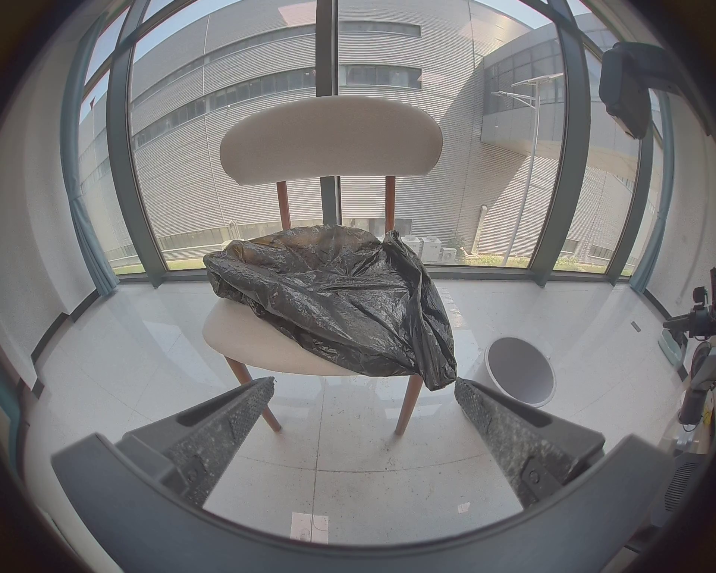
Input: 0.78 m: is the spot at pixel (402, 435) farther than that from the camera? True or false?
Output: False
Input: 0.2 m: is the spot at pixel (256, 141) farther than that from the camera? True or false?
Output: True
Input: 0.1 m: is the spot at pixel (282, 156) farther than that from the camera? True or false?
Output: True
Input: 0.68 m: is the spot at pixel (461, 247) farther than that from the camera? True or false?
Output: True
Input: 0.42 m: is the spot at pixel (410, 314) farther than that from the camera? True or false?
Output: False
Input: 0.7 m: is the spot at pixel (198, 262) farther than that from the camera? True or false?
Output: True
